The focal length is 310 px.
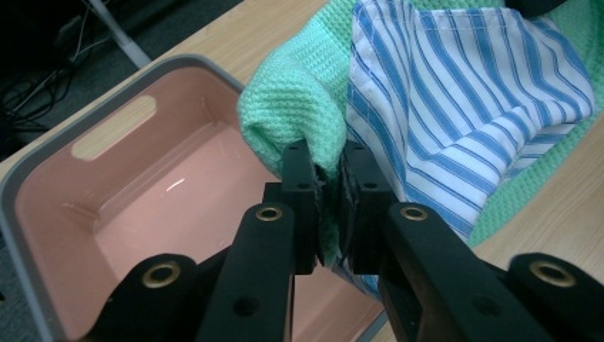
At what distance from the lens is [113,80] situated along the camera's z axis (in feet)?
4.783

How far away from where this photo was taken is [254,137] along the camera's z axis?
0.347 ft

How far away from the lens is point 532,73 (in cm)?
12.9

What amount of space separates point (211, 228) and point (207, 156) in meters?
0.081

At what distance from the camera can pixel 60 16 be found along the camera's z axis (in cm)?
152.9

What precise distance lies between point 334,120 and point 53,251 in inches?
9.69

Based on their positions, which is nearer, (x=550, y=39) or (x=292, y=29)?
(x=550, y=39)

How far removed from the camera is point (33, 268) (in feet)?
0.651

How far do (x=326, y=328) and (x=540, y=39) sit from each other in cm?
21.5

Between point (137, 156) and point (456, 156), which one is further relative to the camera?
point (137, 156)

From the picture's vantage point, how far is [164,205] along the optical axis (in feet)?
0.987

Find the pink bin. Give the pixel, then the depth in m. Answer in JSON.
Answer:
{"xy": [171, 187], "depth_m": 0.310}

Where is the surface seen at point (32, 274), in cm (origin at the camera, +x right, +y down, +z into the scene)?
(-17.0, 6.6, 19.4)

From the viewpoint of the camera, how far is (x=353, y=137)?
4.17 inches

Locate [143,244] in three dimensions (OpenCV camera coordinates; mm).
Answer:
(-146, 69, 284)

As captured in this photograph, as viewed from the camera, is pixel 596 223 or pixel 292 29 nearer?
pixel 596 223

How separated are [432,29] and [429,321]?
11.8 cm

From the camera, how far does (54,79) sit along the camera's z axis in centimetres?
149.8
